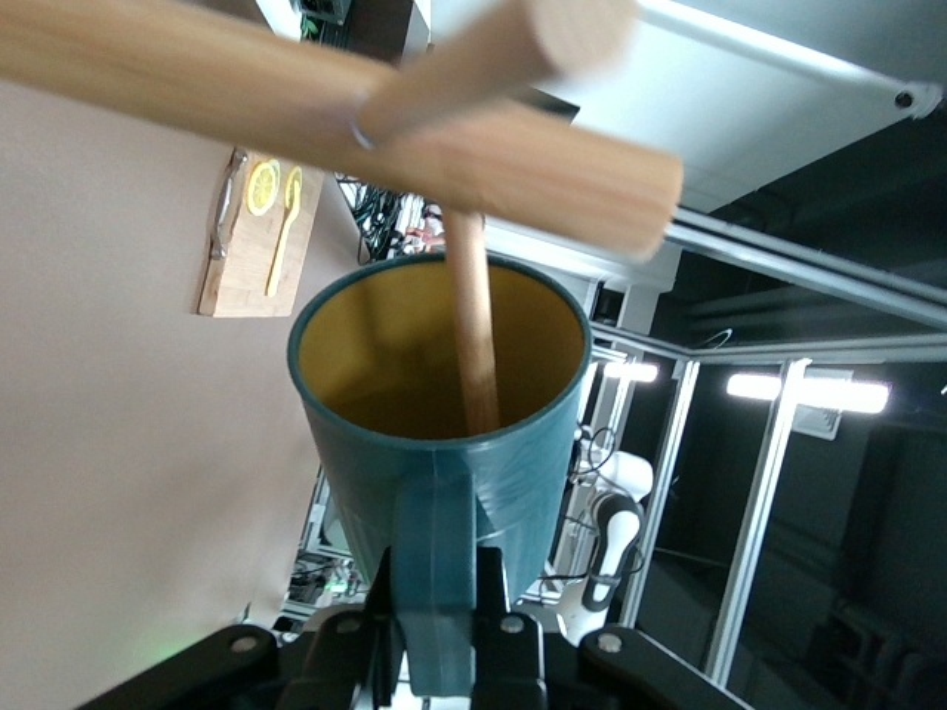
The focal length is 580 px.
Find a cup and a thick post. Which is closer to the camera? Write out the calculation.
Cup: pixel (518, 474), depth ≈ 13.8 cm
Thick post: pixel (298, 89), depth ≈ 10.1 cm
Comparison: 10.1 < 13.8
Closer to the camera: thick post
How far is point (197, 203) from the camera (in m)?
0.451
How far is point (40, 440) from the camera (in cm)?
34.2
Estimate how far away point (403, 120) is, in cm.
9.9
